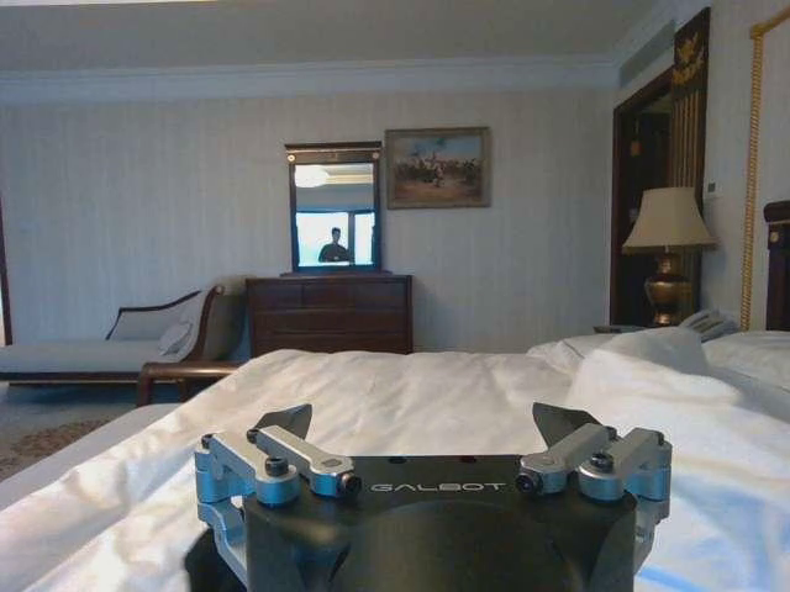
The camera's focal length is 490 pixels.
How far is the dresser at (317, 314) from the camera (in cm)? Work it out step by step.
Real size ≈ 113.0 cm
Edge pixels: (248, 316), (411, 313)
Size in the image = √((411 − 248)² + (316 − 313)²) = 163 px
Depth = focal length × real size ÷ size in the image = 490 × 113.0 ÷ 163 = 339.7 cm
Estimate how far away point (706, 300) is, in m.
2.532
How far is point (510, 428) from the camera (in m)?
1.021
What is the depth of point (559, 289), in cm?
379.1
